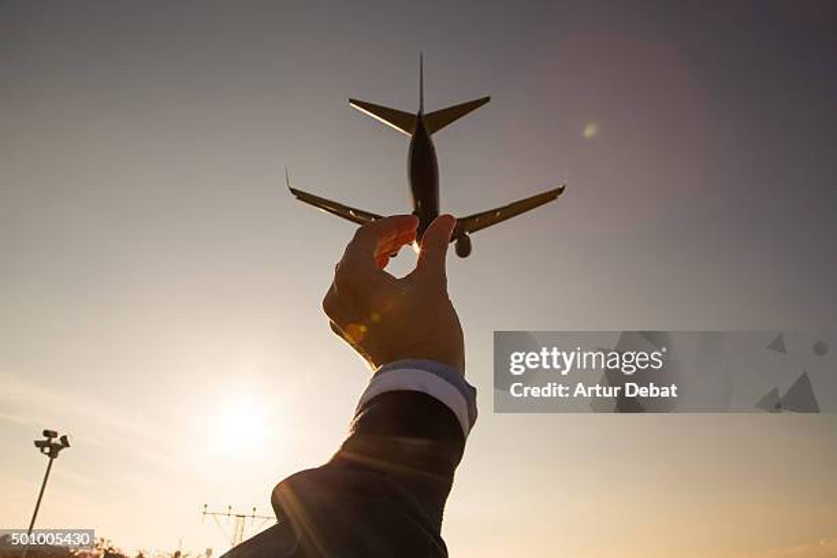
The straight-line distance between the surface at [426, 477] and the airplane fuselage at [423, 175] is 330 millimeters.
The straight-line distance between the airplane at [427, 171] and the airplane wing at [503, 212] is 64 millimeters.
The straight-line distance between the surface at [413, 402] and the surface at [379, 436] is 7 millimeters.
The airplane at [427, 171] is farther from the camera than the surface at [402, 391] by 317 millimeters.
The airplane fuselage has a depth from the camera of 412 millimeters.
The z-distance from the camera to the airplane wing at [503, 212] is 443 millimeters.
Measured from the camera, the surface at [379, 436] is 96 millimeters away.
